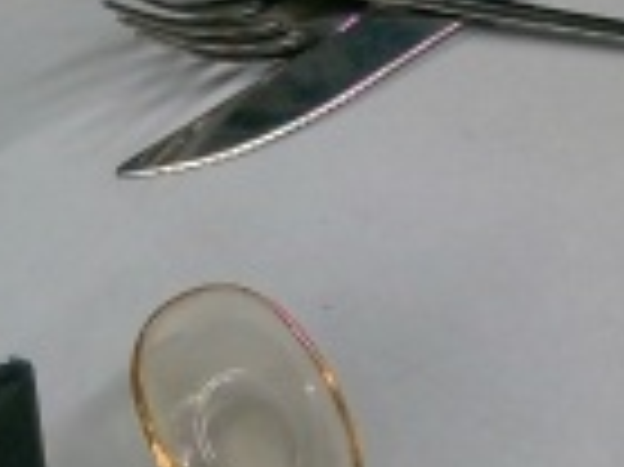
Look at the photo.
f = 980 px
As seen in the photo, which lies farther from the camera: the spot at column 20, row 150 or the spot at column 437, row 339? Reply in plain English.
Farther: the spot at column 20, row 150
Nearer to camera: the spot at column 114, row 11, or the spot at column 361, row 325? Reply in plain English.
The spot at column 361, row 325, I think.
What's the depth of the spot at column 338, row 145 in this frame in centimetres? Reply in plain English.
Roughly 18.8 centimeters.
How far away from the viewer does the amber plastic spoon near column 258, row 446 sit in centimetres? Reply in plain English.
Depth: 14.4 centimeters.
